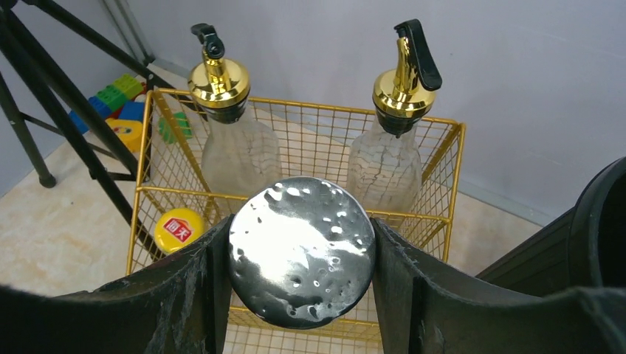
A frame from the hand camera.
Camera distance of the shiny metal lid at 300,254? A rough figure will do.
I'd estimate 12 centimetres.
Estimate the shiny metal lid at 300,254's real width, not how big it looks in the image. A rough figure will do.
Around 5 centimetres across.
